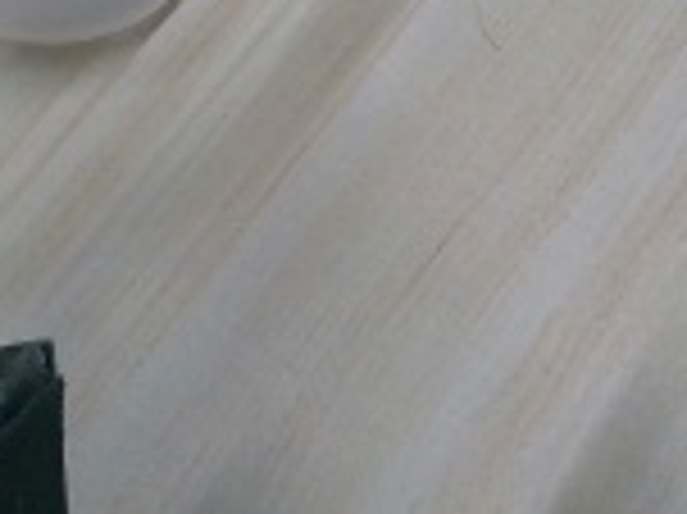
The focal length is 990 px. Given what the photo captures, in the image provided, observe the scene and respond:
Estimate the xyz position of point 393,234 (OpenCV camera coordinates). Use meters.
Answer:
(0.007, -0.003, 0.144)

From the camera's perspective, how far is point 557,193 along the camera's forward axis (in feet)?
0.486

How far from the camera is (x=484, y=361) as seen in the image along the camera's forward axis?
13.5cm

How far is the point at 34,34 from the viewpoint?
15.4 cm

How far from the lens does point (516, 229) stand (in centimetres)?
14.5

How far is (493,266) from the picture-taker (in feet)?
0.466

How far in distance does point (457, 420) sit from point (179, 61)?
0.071 meters

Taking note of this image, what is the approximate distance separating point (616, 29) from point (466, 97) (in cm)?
2.9

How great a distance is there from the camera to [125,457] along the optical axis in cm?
12.7

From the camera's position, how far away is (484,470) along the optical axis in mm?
128

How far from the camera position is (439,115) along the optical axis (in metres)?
0.154

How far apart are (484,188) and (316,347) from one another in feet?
0.117

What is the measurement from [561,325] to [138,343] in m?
0.059

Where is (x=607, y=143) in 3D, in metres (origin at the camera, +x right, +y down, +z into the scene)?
(0.040, -0.017, 0.153)

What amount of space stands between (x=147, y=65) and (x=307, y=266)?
4.3 cm

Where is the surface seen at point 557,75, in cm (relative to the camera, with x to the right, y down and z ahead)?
(3.4, -2.8, 15.8)

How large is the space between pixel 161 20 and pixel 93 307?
0.166 feet

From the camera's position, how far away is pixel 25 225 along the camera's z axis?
0.468ft

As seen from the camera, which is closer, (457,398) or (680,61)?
(457,398)
